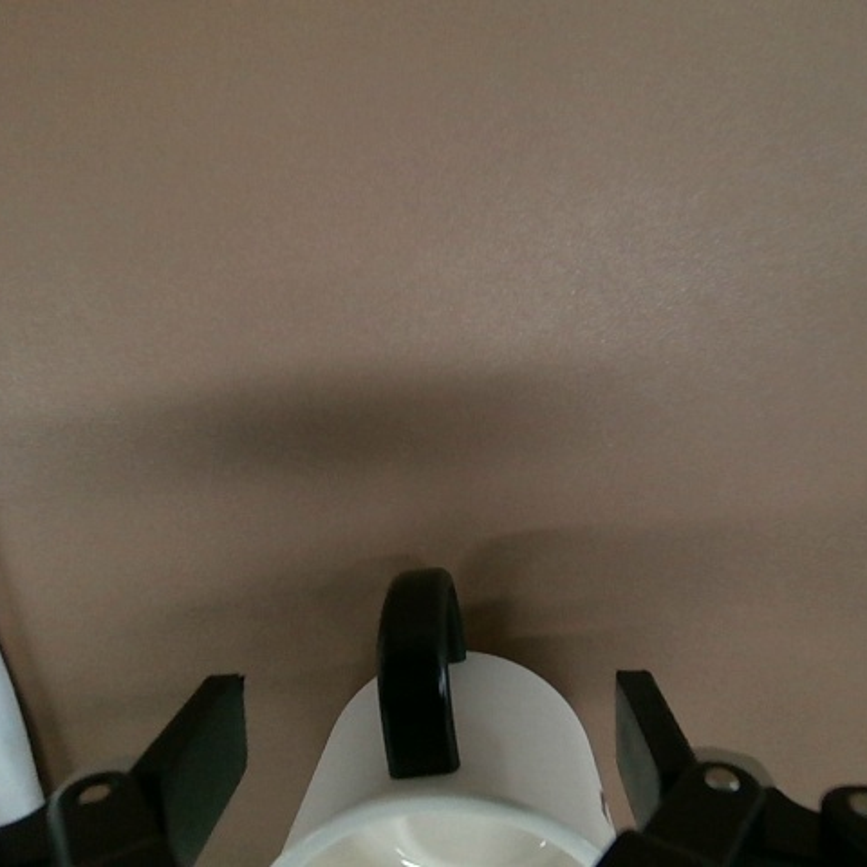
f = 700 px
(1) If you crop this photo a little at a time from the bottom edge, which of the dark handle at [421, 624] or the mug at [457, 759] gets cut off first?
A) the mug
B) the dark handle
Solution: A
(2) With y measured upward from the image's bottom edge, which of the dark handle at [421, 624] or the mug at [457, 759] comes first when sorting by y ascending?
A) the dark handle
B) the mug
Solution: B
